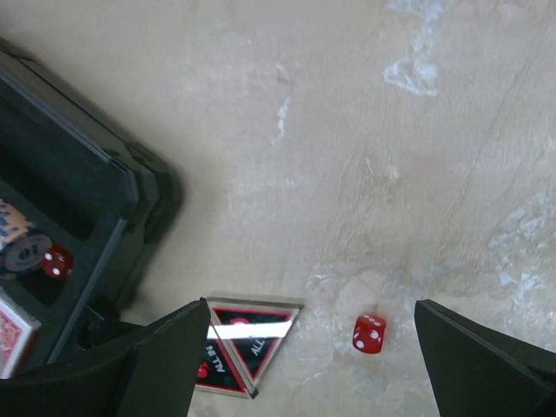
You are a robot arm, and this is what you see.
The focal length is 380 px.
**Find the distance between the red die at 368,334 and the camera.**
21.7 centimeters

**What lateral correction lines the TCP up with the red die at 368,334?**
right 3.2 centimeters

